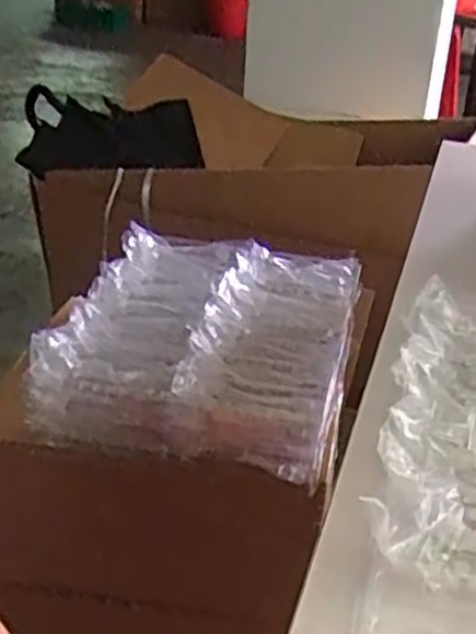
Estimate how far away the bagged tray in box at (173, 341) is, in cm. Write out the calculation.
Edge pixels: (32, 335), (344, 386)
True size ≈ 41.5 cm
Size in the image = √((344 − 32)² + (386 − 335)²) = 316 px
Focal length ≈ 800 px
Distance from the camera = focal length × true size / size in the image = 800 × 41.5 / 316 = 105.1 cm
